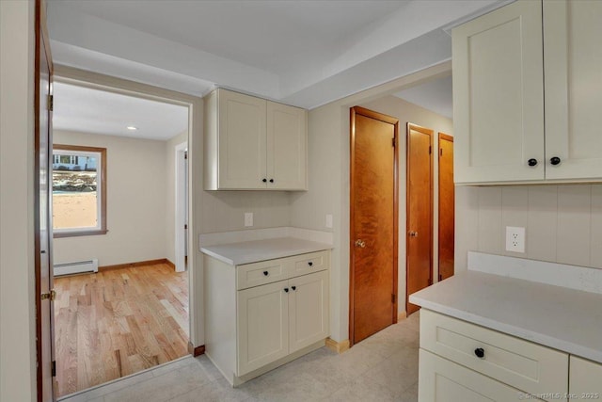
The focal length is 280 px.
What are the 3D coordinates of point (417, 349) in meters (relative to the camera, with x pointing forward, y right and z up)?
(2.46, 1.02, -1.30)

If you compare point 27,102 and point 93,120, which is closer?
point 27,102

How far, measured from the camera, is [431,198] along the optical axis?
3340mm

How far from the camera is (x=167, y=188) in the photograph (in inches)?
210

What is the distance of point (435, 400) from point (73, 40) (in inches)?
102

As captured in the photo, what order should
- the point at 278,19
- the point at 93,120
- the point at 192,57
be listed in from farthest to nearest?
the point at 93,120 > the point at 192,57 > the point at 278,19

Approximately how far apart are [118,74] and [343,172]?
1.81 metres

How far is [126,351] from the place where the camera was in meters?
2.45

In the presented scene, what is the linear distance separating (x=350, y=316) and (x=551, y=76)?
2.13m

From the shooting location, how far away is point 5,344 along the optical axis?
2.24ft

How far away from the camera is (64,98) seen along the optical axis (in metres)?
3.03

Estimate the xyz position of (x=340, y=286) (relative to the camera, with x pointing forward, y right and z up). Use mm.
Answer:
(2420, 336, -738)

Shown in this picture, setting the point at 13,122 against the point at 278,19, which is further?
the point at 278,19

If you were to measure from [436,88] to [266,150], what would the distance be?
5.69 feet

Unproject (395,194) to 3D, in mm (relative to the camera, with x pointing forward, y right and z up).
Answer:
(2881, 970, 68)

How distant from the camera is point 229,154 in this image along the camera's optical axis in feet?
7.36

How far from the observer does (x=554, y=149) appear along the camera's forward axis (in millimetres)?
1120

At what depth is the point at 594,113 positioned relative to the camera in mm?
1039

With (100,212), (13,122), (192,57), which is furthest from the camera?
(100,212)

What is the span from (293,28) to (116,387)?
2.73 metres

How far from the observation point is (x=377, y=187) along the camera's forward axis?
272 centimetres

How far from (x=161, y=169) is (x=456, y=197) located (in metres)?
5.17

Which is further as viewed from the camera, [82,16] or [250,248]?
[250,248]
